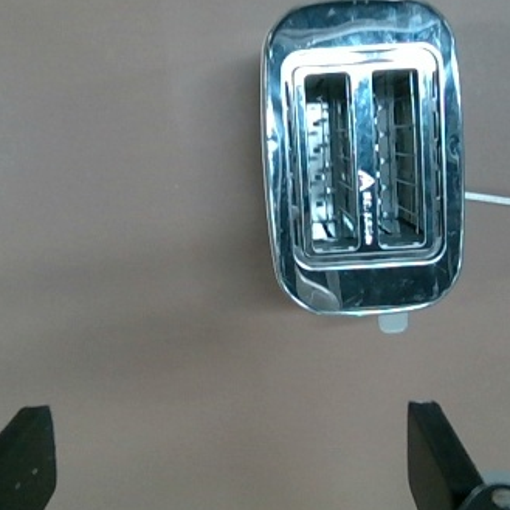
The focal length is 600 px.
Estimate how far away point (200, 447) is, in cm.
68.2
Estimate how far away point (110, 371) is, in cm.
67.5
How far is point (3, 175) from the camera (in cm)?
65.5
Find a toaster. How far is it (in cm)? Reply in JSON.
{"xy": [361, 120], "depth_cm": 46.1}
